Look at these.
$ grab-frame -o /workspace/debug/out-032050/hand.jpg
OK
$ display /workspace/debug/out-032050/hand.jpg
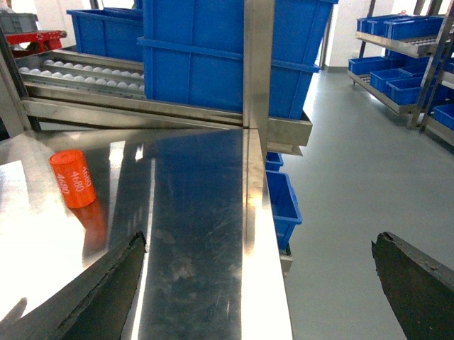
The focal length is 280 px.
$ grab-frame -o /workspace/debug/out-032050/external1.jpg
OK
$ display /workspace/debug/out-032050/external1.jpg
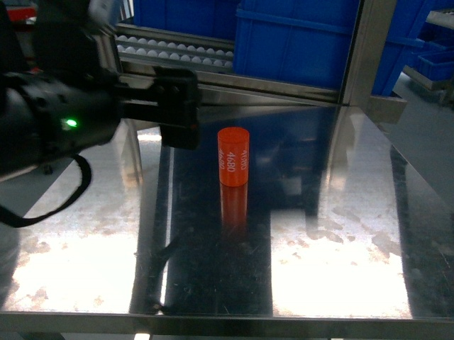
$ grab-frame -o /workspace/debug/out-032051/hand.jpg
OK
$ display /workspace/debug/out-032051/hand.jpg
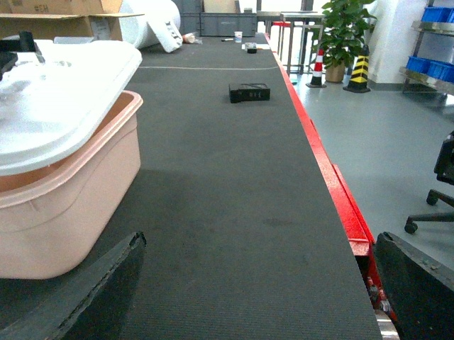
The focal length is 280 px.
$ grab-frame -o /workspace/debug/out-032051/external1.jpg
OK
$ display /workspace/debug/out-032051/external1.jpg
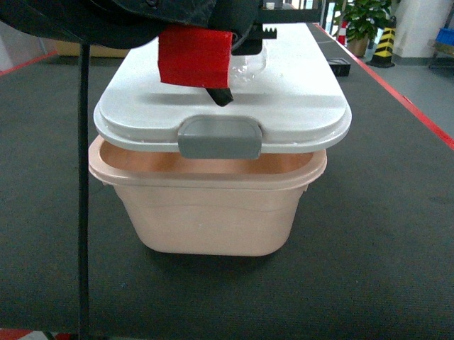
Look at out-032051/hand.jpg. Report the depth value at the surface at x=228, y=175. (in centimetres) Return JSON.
{"answer_cm": 54.7}
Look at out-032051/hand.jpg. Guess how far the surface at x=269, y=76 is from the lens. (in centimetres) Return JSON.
{"answer_cm": 128.9}
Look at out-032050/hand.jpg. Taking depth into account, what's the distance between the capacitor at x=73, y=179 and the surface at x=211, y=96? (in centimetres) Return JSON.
{"answer_cm": 47.2}
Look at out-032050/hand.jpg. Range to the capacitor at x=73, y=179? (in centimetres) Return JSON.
{"answer_cm": 42.2}
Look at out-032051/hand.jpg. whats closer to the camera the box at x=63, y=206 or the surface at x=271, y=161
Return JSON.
{"answer": "box at x=63, y=206"}
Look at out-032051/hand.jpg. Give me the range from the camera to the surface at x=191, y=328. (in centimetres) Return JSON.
{"answer_cm": 29.1}
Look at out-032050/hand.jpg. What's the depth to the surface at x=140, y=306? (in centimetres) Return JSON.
{"answer_cm": 30.1}
